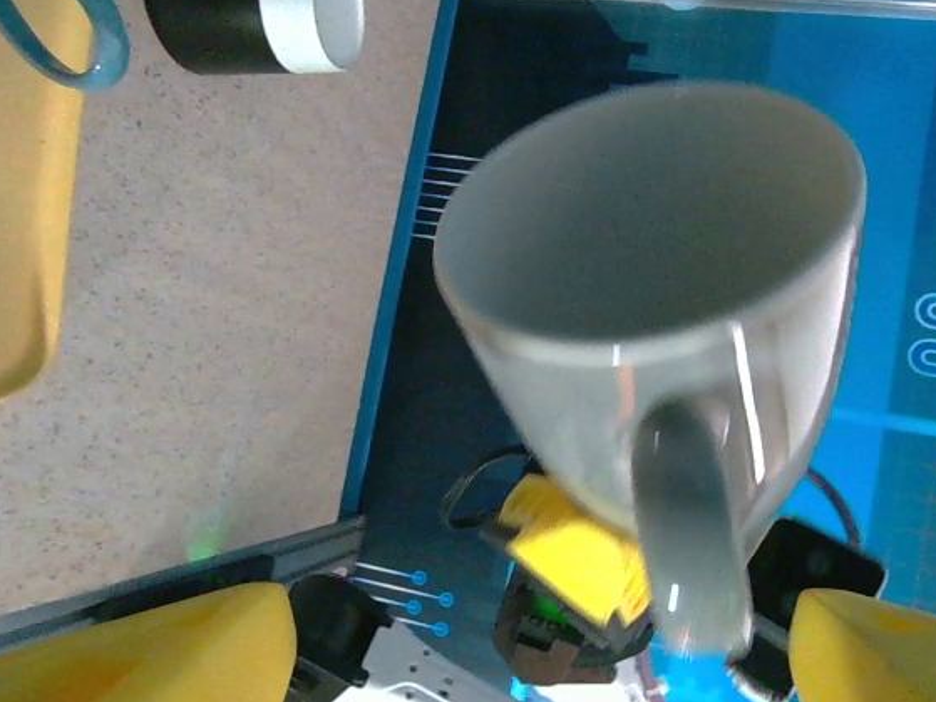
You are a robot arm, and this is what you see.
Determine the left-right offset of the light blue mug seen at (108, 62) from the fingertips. Close to 17.6 cm to the left.
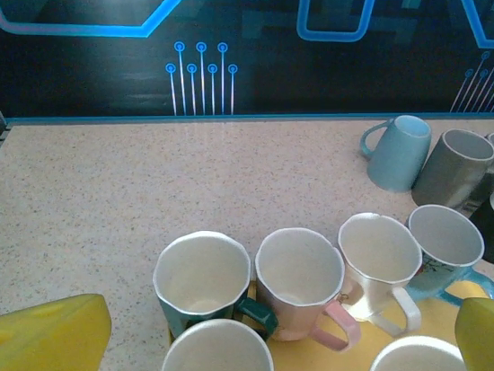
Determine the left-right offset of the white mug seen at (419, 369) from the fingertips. Close to 9.5 cm to the right.
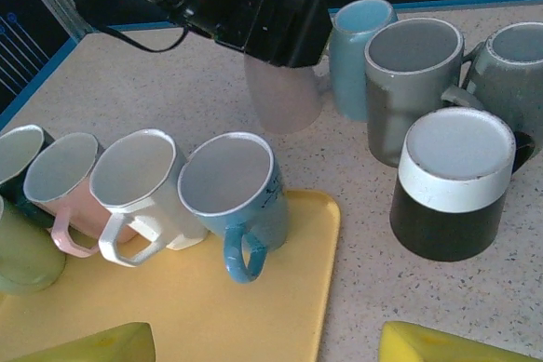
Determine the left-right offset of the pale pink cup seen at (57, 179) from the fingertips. Close to 20.6 cm to the left.
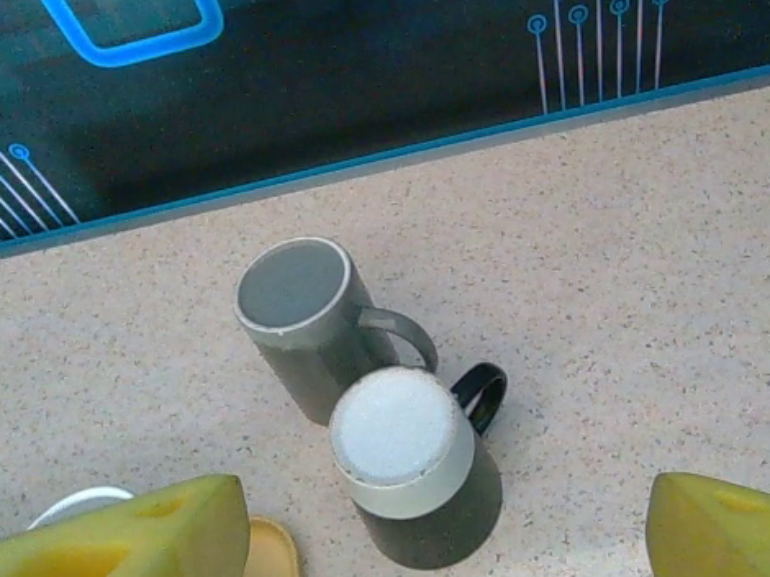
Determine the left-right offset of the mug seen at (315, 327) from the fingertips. Close to 7.1 cm to the left.
